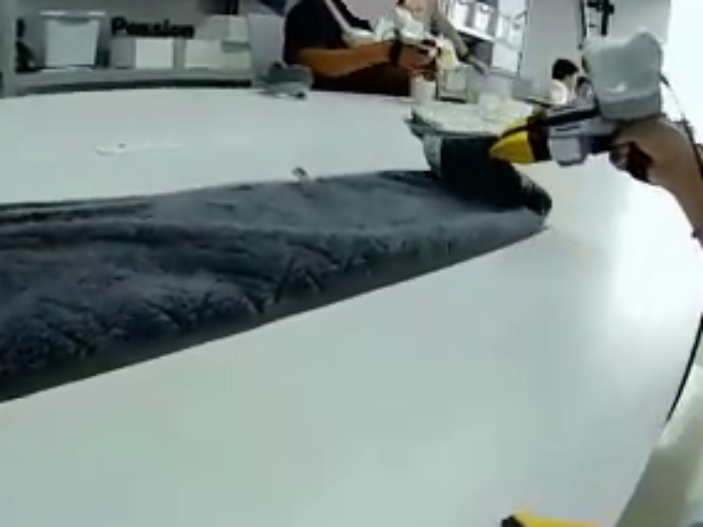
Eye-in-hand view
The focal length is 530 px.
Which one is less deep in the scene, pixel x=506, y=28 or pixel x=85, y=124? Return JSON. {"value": "pixel x=85, y=124"}
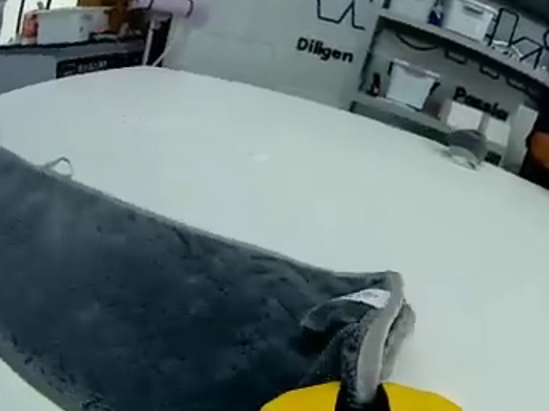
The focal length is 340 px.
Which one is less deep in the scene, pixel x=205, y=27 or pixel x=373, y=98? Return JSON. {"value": "pixel x=373, y=98"}
